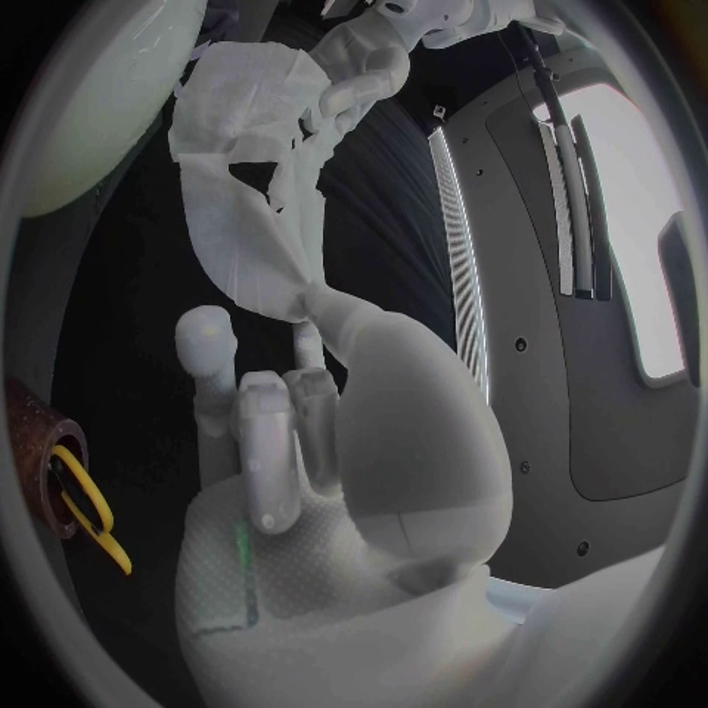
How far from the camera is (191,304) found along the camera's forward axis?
0.39 meters

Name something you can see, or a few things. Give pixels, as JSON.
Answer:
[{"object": "mask", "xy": [244, 148]}, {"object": "yellow-handled scissors", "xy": [86, 509]}, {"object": "balloon", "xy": [89, 103]}]
